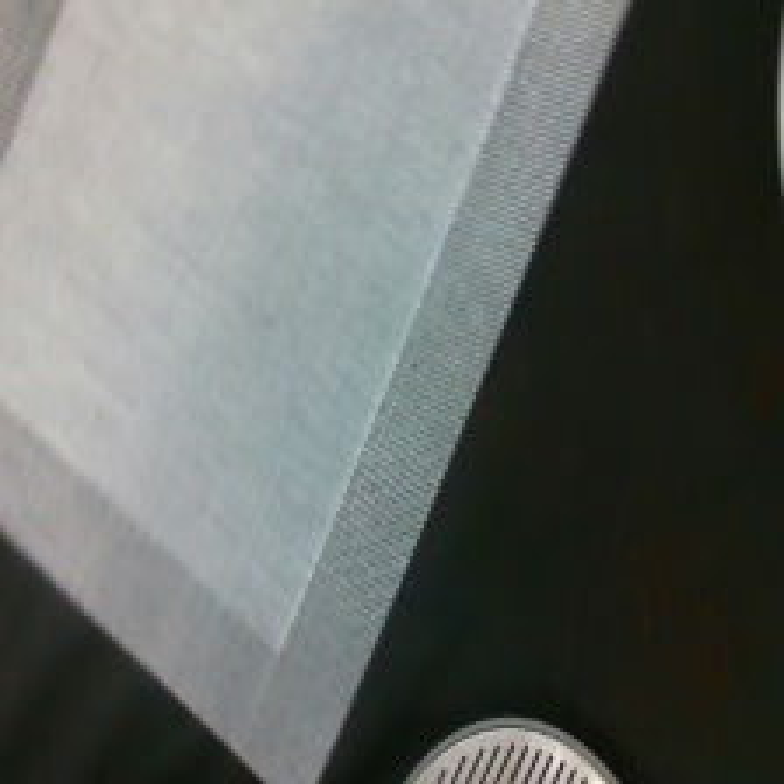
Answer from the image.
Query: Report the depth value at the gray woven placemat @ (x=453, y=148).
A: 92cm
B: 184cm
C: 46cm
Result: C
